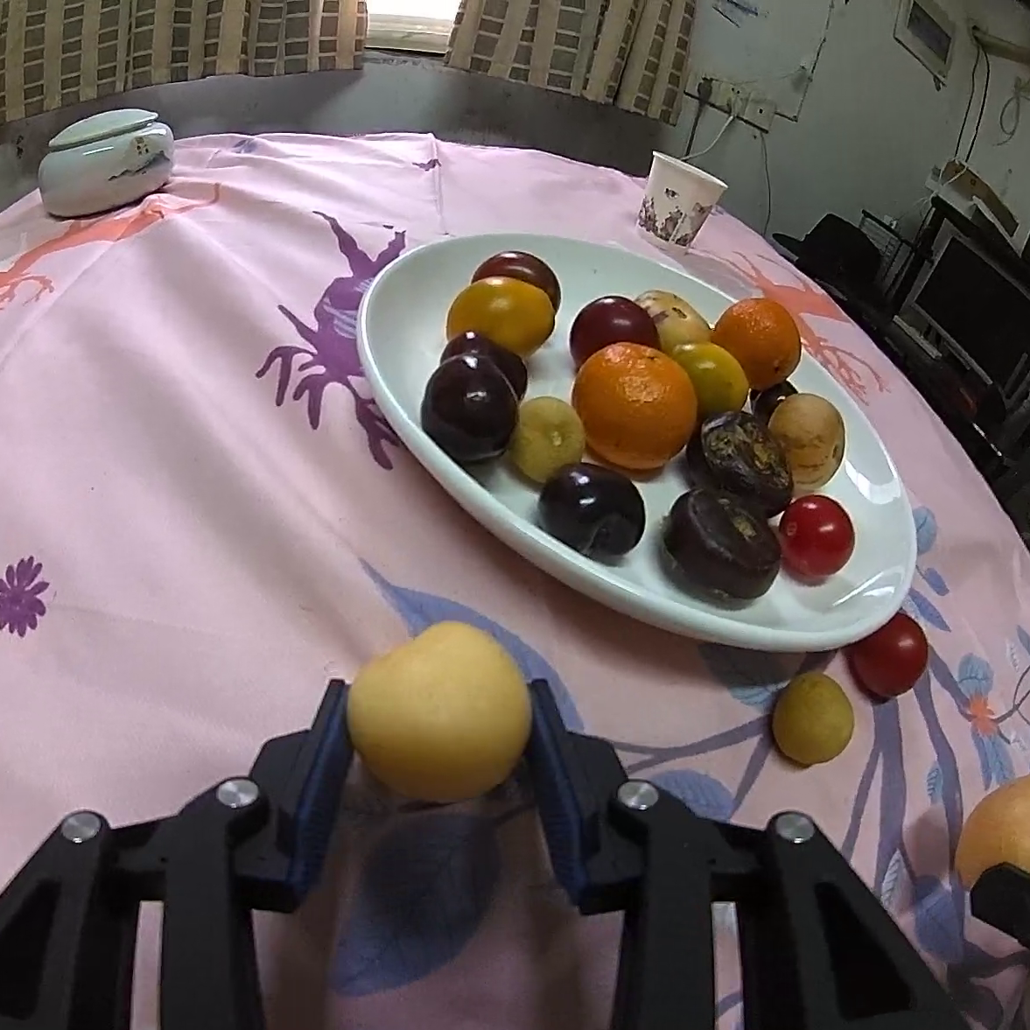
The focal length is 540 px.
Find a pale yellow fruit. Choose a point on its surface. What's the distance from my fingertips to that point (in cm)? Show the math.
Where the fingertips would meet: at (434, 695), depth ≈ 13.1 cm
Pale yellow fruit: at (438, 711), depth ≈ 9.8 cm
Forward = object depth - fingertip depth = 9.8 - 13.1 = -3.3 cm
Right of the fingertips ≈ 0.1 cm
Down from the fingertips ≈ -0.6 cm
Total distance = sqrt(forward^2 + right^2 + down^2) = sqrt((-3.3)^2 + 0.1^2 + (-0.6)^2) = 3.4 cm
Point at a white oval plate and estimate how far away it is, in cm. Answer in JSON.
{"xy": [402, 360], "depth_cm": 18.3}
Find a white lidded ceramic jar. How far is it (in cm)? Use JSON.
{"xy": [108, 163], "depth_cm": 30.0}
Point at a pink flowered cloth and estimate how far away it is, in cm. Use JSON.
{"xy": [87, 438], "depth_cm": 17.0}
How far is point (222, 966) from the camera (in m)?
0.04
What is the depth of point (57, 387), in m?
0.18
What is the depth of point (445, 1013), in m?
0.09
